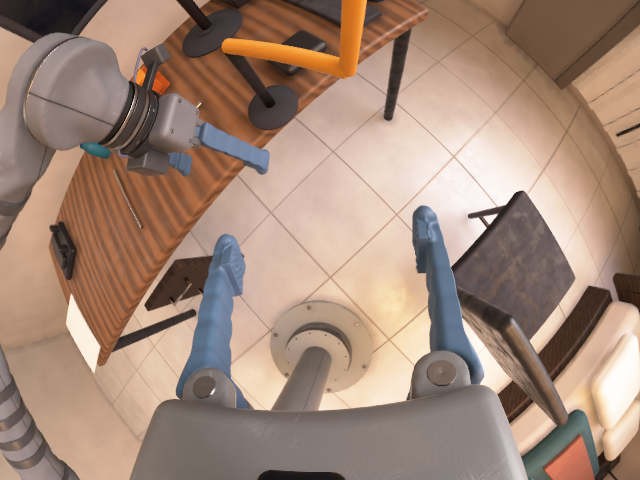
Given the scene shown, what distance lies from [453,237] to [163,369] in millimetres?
2108

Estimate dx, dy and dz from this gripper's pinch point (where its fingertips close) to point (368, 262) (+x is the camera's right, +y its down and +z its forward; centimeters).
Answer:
(23.3, 11.1, 101.8)

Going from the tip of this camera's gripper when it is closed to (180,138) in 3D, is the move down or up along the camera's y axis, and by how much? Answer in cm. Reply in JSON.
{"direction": "up", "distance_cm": 8.9}

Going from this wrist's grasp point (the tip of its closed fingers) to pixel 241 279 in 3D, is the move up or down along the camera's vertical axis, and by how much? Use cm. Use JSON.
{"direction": "down", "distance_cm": 2.8}

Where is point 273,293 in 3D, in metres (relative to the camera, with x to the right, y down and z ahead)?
(-0.245, 0.282, 1.276)

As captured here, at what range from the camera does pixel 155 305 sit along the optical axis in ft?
2.256

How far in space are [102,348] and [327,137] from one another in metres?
1.412

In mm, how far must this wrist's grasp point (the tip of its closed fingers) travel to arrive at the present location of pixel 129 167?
201

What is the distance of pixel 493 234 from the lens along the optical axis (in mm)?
643

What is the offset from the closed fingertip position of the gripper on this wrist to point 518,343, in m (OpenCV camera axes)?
(0.334, 0.177, 0.126)

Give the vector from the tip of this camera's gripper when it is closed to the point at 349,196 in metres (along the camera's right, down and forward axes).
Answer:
(0.142, -0.213, 1.031)

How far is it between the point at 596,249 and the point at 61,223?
9.744 feet

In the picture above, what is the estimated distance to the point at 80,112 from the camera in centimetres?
9.8

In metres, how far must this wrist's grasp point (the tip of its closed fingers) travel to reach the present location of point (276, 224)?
1.120

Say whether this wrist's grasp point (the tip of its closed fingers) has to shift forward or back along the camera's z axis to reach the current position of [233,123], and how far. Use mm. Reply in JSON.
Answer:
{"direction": "forward", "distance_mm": 339}

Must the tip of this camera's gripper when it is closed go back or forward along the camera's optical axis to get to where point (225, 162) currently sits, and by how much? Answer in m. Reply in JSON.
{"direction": "forward", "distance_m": 0.341}

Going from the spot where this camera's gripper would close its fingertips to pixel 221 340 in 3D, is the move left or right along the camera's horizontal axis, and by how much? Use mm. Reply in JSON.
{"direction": "left", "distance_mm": 48}

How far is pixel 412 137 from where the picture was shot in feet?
3.777

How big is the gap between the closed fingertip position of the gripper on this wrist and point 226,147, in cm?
16.3

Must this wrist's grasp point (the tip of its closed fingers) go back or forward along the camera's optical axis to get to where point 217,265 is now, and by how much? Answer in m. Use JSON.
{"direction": "back", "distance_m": 0.033}
